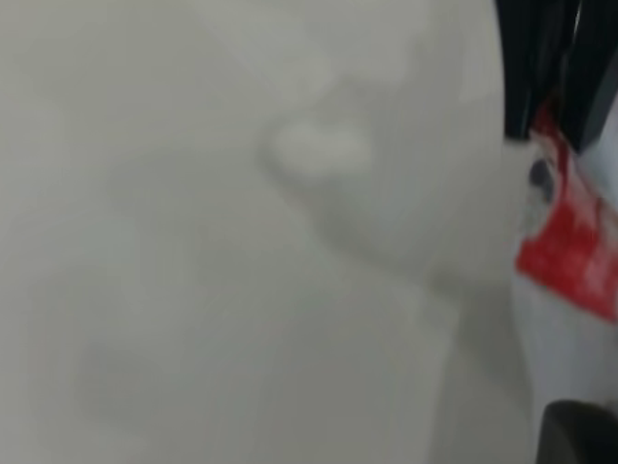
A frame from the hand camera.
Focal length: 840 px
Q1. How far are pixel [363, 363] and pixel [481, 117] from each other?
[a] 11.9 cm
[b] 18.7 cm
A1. a

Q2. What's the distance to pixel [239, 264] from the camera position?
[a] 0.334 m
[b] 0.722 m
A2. a

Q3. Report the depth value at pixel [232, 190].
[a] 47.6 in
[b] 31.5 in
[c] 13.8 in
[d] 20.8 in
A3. c

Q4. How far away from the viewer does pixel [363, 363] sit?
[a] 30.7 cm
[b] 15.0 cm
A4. a

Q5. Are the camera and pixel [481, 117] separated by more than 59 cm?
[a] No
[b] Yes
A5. a

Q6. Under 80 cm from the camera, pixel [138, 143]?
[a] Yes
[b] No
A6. a

